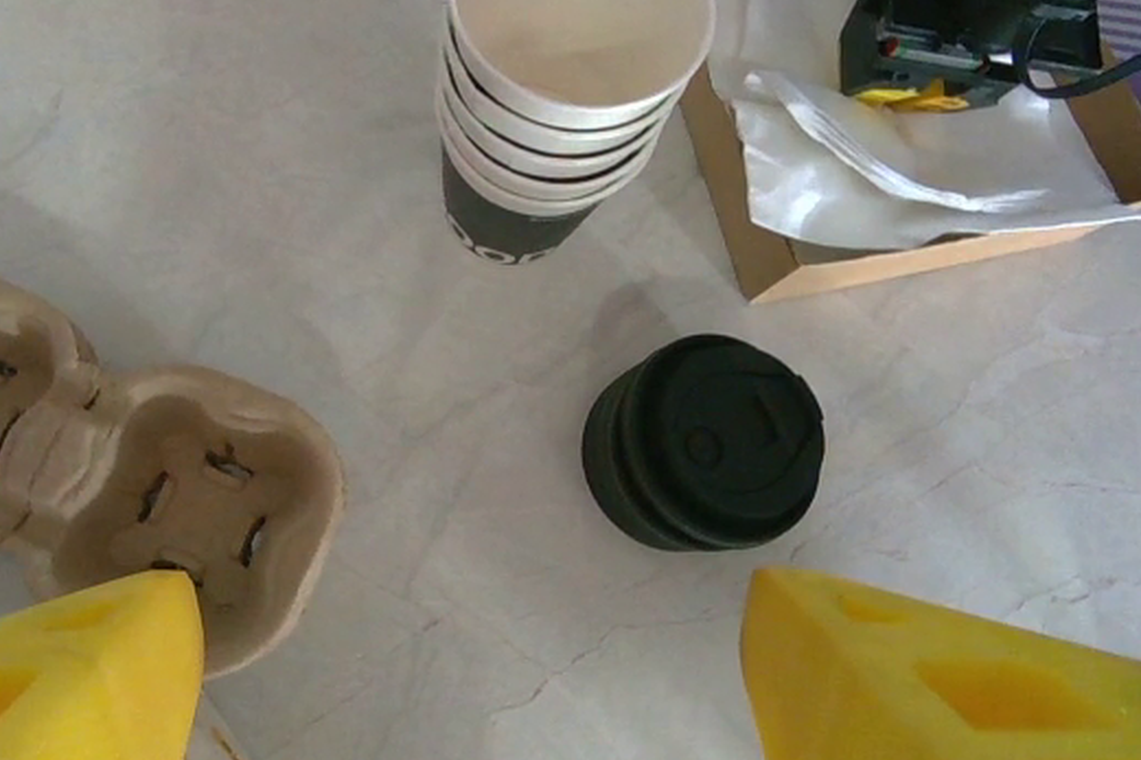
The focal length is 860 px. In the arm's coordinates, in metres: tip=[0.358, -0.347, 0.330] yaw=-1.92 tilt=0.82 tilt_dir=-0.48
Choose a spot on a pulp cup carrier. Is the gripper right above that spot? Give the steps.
Pulp cup carrier: at (38, 443)
Where the gripper would land: (368, 614)
Gap right in the picture: about -0.126 m
Gap up in the picture: about 0.059 m
Picture right, in the arm's axes = (cos(yaw), sin(yaw)) = (cos(-1.92), sin(-1.92)) = (-0.342, -0.940)
Picture up, in the arm's axes = (-sin(yaw), cos(yaw)) = (0.940, -0.342)
Move = gap right * picture right + gap up * picture up = -0.126 * (-0.342, -0.940) + 0.059 * (0.940, -0.342) = (0.099, 0.098) m
New position = tip + move = (0.358, -0.347) + (0.099, 0.098) = (0.457, -0.249) m
Length of the move = sqrt(0.099^2 + 0.098^2) = 0.139 m
Lined up (within 0.02 m)? 0.139 >= 0.02, so no
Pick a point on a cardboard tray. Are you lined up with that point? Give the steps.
Cardboard tray: at (723, 114)
Where the gripper would land: (368, 614)
Gap right in the picture: about 0.165 m
Gap up in the picture: about 0.230 m
Picture right, in the arm's axes = (cos(yaw), sin(yaw)) = (cos(-1.92), sin(-1.92)) = (-0.342, -0.940)
Picture up, in the arm's axes = (-sin(yaw), cos(yaw)) = (0.940, -0.342)
Move = gap right * picture right + gap up * picture up = 0.165 * (-0.342, -0.940) + 0.230 * (0.940, -0.342) = (0.160, -0.234) m
New position = tip + move = (0.358, -0.347) + (0.160, -0.234) = (0.518, -0.581) m
Length of the move = sqrt(0.160^2 + (-0.234)^2) = 0.283 m
Lined up (within 0.02 m)? 0.283 >= 0.02, so no
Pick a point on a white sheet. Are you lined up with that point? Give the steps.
White sheet: at (914, 169)
Where the gripper would land: (368, 614)
Gap right in the picture: about 0.269 m
Gap up in the picture: about 0.211 m
Picture right, in the arm's axes = (cos(yaw), sin(yaw)) = (cos(-1.92), sin(-1.92)) = (-0.342, -0.940)
Picture up, in the arm's axes = (-sin(yaw), cos(yaw)) = (0.940, -0.342)
Move = gap right * picture right + gap up * picture up = 0.269 * (-0.342, -0.940) + 0.211 * (0.940, -0.342) = (0.106, -0.325) m
New position = tip + move = (0.358, -0.347) + (0.106, -0.325) = (0.464, -0.672) m
Length of the move = sqrt(0.106^2 + (-0.325)^2) = 0.342 m
Lined up (within 0.02 m)? 0.342 >= 0.02, so no
